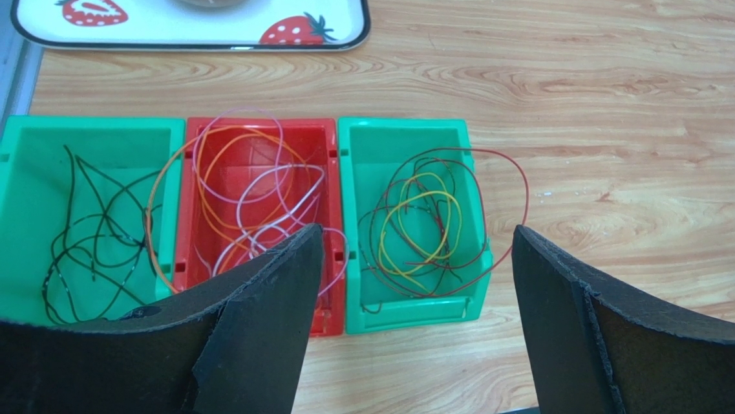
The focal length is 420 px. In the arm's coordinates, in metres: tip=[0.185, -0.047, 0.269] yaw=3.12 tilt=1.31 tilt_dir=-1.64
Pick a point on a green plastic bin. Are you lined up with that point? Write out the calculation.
Green plastic bin: pixel (125, 146)
Spot straight below the gripper: (364, 316)
Offset right in the picture ≈ -0.211 m
Offset up in the picture ≈ 0.128 m
Picture right, in the arm's axes = (cos(yaw), sin(yaw)) = (cos(3.12), sin(3.12)) = (-1.000, 0.022)
Picture up, in the arm's axes = (-sin(yaw), cos(yaw)) = (-0.022, -1.000)
Move = offset right × picture right + offset up × picture up = -0.211 × (-1.000, 0.022) + 0.128 × (-0.022, -1.000) = (0.208, -0.133) m
New position = tip + move = (0.185, -0.047) + (0.208, -0.133) = (0.393, -0.180) m
Length of the move = √(0.208² + (-0.133)²) = 0.247 m
Lined up (within 0.02 m)? 0.247 ≥ 0.02, so no
